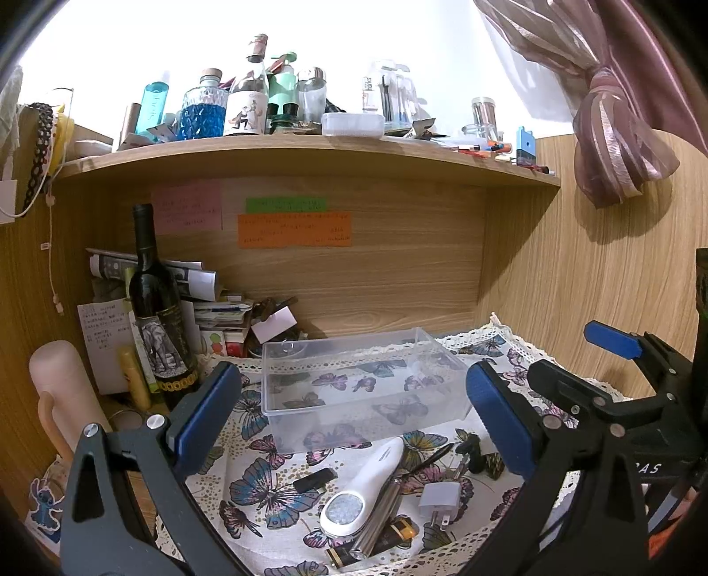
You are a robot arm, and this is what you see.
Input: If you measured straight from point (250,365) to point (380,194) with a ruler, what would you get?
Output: approx. 15.1 inches
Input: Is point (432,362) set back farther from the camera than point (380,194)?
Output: no
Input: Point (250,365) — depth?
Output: approx. 15.6 inches
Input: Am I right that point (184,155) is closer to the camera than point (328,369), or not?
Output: yes
